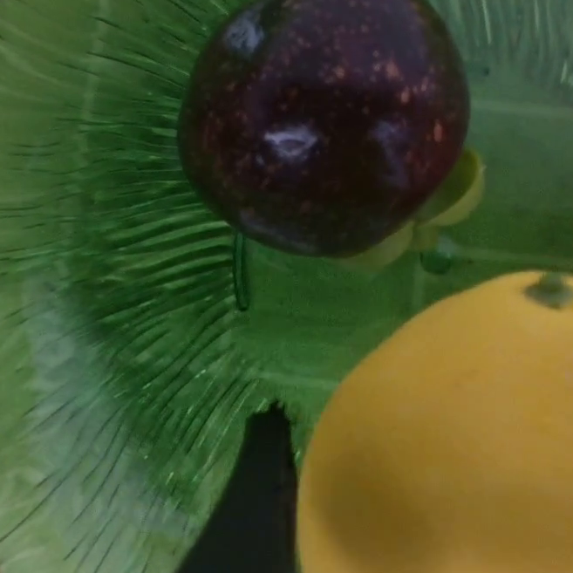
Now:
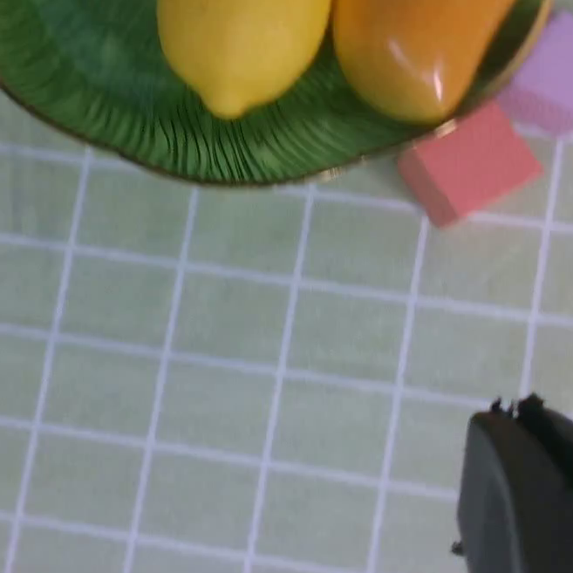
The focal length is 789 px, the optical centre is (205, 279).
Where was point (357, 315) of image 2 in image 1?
out of view
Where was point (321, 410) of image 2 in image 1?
out of view
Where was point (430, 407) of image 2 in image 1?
out of view
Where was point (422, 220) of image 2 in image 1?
out of view
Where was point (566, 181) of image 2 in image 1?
out of view
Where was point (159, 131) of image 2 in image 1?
out of view
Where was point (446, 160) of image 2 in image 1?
out of view
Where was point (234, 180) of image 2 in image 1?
out of view
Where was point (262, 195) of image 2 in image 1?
out of view
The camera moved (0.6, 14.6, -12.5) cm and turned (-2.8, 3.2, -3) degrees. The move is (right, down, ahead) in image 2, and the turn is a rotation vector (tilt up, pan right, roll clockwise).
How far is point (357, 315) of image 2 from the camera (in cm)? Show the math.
Same point in image 1: out of view, so can't triangulate
Estimated depth ≈ 33.2 cm
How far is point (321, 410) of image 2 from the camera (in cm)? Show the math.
Same point in image 1: out of view, so can't triangulate
Estimated depth ≈ 33.1 cm
